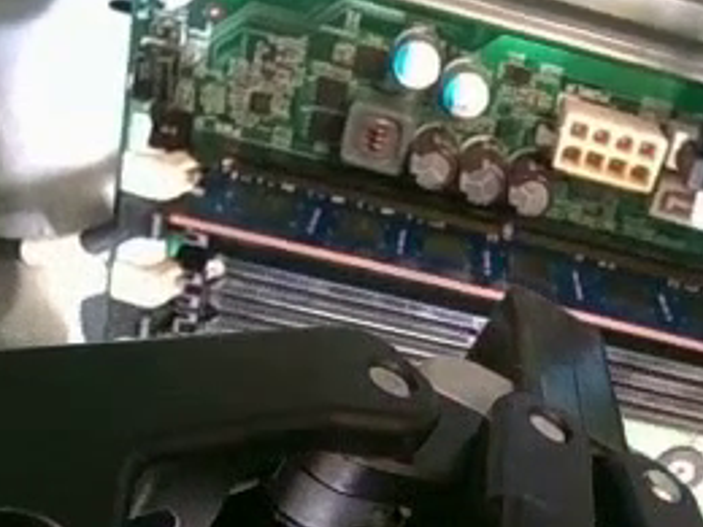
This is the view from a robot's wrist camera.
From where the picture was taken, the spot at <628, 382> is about 0.209 meters away.
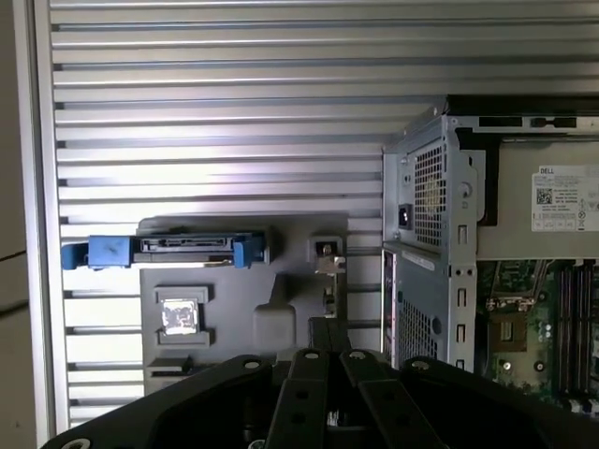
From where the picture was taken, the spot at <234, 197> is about 0.389 meters away.
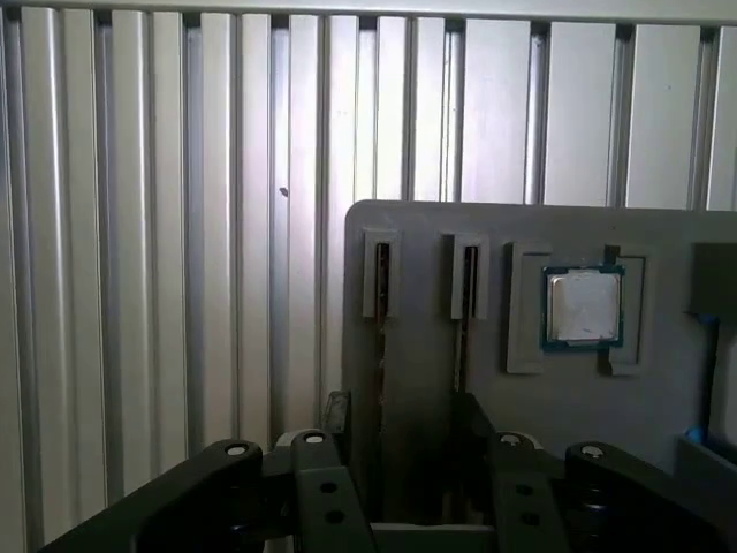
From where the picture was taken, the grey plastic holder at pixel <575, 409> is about 0.213 meters away.
